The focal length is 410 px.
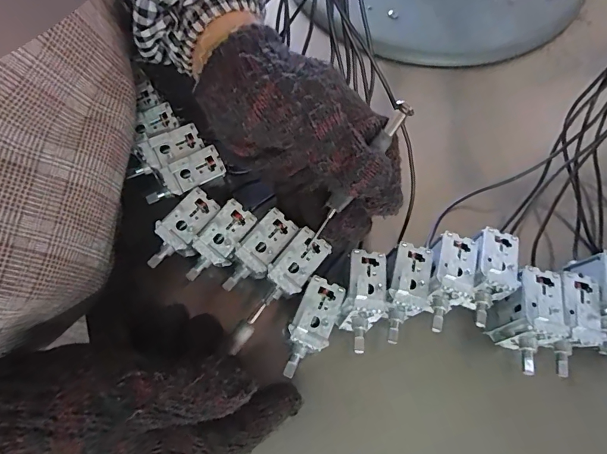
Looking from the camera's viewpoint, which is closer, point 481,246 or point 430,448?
point 481,246

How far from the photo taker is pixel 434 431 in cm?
52.0

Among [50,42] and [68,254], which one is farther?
[68,254]

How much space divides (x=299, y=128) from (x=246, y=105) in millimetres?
33

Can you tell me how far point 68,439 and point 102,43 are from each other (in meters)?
0.199

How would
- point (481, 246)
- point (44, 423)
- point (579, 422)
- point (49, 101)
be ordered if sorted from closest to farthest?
point (44, 423) < point (49, 101) < point (481, 246) < point (579, 422)

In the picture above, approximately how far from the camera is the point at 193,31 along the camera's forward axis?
247 millimetres

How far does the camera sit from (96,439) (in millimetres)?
186

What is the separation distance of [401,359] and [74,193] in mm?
457

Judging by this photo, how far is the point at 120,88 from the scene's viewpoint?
24.2 cm

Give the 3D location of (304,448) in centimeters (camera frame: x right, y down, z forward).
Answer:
(0.1, 26.8, 49.9)

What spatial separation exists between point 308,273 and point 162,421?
106mm

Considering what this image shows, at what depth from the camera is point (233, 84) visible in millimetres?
229

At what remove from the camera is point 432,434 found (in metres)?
0.519

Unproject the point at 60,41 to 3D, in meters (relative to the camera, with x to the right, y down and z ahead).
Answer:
(-0.117, -0.090, 0.199)

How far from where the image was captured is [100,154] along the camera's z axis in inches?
9.07

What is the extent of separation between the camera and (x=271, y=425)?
232mm

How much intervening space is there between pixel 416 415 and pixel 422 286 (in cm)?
36.4

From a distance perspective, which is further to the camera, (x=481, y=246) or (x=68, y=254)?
(x=481, y=246)

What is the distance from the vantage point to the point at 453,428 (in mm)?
516

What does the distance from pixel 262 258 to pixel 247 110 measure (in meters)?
0.086

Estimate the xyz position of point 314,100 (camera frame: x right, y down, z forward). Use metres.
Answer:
(0.006, -0.067, 0.220)

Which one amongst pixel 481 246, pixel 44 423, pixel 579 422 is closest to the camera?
pixel 44 423
